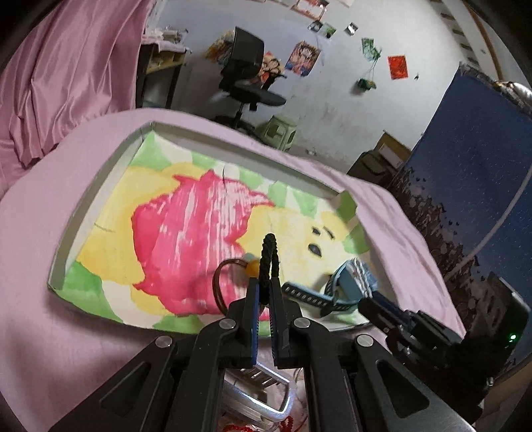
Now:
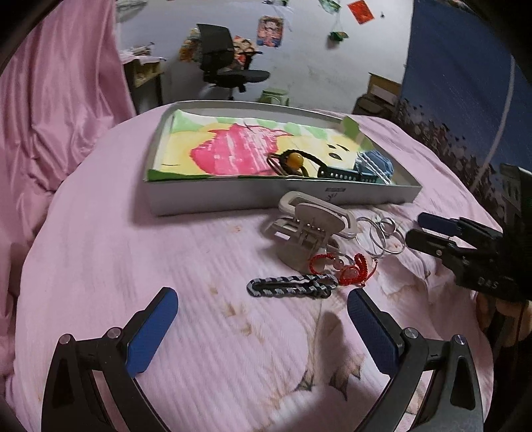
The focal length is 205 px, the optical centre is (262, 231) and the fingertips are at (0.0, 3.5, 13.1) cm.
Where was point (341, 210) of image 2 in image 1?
[285, 378]
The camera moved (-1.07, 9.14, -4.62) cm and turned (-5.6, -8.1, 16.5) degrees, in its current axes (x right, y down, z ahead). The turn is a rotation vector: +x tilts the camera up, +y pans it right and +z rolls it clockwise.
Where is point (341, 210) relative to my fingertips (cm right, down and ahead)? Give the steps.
Match in image 1: (285, 378)
Lens distortion: too large to triangulate
Estimated depth ~ 15.9 cm
Right of the camera ~ 6.5 cm
Down from the camera ~ -1.7 cm
Offset = (right, down, depth) - fingertips = (6.5, -1.7, 15.9) - (0.0, 3.5, 13.1) = (6.5, -5.2, 2.8) cm
If I closed now, would that point be between the fingertips? no
